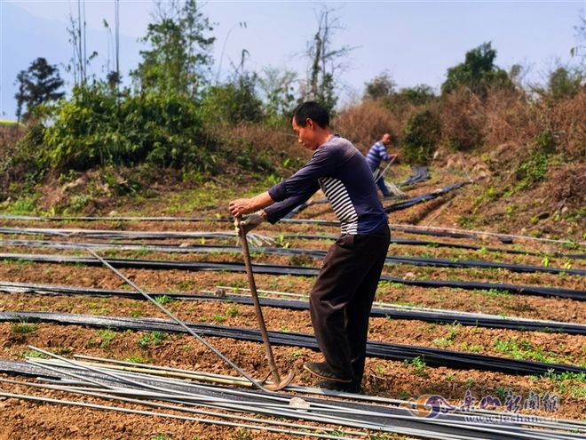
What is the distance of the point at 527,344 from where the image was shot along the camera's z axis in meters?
4.45

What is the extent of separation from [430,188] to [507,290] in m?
8.46

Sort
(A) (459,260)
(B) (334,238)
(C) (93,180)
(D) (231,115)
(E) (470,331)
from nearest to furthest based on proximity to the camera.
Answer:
(E) (470,331)
(A) (459,260)
(B) (334,238)
(C) (93,180)
(D) (231,115)

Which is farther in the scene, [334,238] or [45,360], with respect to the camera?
[334,238]

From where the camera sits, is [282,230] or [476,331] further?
[282,230]

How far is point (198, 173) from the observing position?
533 inches

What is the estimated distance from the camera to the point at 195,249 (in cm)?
776

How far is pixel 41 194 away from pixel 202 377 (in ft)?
35.4

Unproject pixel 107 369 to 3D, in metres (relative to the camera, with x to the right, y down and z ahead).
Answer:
(-1.26, 1.01, 3.66)

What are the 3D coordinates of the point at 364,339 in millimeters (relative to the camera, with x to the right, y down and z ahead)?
(455, 758, 3430)

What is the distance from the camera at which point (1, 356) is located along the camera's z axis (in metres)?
3.97

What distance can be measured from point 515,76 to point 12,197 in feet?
57.6

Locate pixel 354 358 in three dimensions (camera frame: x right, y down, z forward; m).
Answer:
(0.39, 0.88, 3.43)

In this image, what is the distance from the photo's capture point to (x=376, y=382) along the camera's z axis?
3.72 metres

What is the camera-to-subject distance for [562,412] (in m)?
3.35

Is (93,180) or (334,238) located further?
(93,180)

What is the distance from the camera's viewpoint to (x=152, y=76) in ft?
51.1

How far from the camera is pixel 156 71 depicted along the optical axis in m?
15.5

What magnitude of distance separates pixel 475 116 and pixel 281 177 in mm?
8013

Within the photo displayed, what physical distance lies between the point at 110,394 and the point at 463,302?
361cm

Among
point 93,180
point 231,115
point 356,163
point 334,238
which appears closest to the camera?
point 356,163

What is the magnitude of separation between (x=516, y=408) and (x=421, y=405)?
0.64 m

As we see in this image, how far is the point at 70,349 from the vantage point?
4.16 metres
